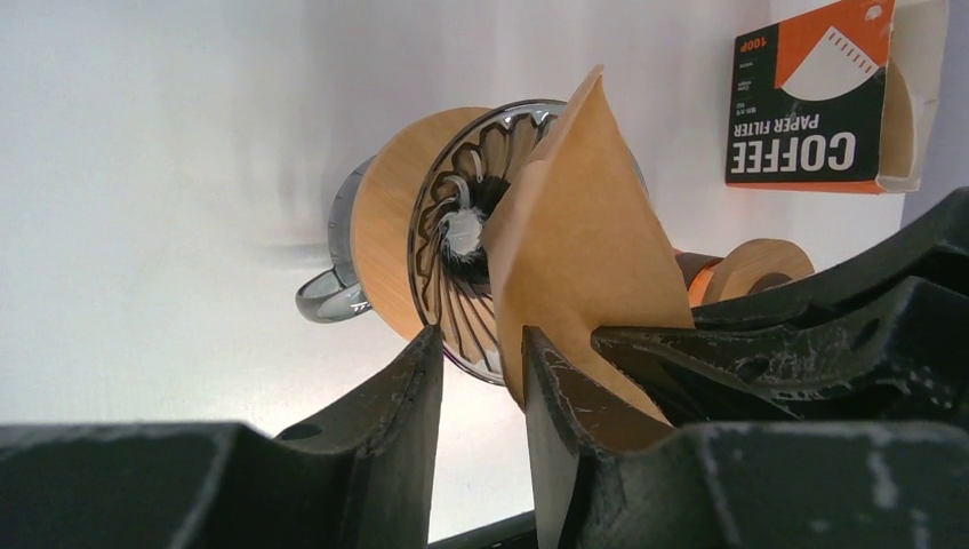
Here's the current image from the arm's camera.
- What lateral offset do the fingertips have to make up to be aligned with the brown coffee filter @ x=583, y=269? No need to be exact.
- Right 3 cm.
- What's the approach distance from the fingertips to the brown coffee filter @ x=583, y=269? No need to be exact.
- 2 cm.
